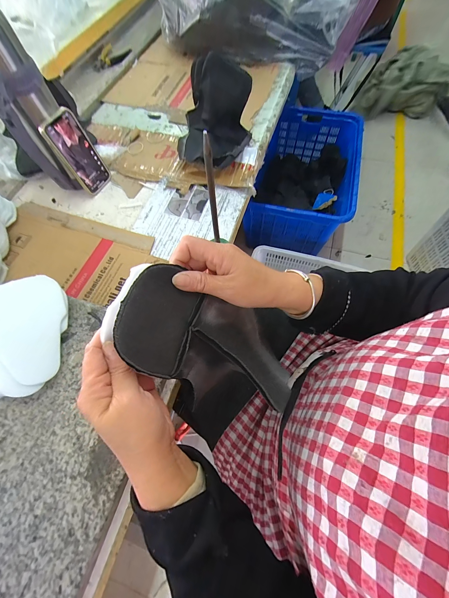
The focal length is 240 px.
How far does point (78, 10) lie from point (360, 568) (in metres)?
1.527

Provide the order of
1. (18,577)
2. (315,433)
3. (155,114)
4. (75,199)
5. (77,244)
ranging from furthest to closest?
(155,114)
(75,199)
(77,244)
(18,577)
(315,433)

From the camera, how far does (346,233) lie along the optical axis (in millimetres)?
1391

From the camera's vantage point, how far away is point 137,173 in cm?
59.1

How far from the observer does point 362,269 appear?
104.6cm

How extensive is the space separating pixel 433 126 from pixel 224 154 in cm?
221.9

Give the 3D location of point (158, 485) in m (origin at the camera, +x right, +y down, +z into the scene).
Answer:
(-0.057, 0.159, 0.205)

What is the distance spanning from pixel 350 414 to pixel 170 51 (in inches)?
47.56

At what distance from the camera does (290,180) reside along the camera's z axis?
1.458 m

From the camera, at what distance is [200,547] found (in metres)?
0.191

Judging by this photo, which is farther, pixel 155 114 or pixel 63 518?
pixel 155 114

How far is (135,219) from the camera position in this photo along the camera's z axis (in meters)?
0.535

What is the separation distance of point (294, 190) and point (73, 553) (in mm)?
1643

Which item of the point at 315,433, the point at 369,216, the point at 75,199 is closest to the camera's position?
the point at 315,433

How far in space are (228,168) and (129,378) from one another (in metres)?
0.539

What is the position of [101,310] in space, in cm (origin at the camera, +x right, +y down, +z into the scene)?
(-21.6, 1.9, 42.1)

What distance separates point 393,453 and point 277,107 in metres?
0.829

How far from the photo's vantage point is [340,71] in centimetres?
143.7

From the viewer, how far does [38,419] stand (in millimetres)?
352

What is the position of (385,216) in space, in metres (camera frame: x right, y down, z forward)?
(0.969, -0.496, 1.442)

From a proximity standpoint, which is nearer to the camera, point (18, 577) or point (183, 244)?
point (183, 244)

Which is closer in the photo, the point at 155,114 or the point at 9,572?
the point at 9,572

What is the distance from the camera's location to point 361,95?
1.861m
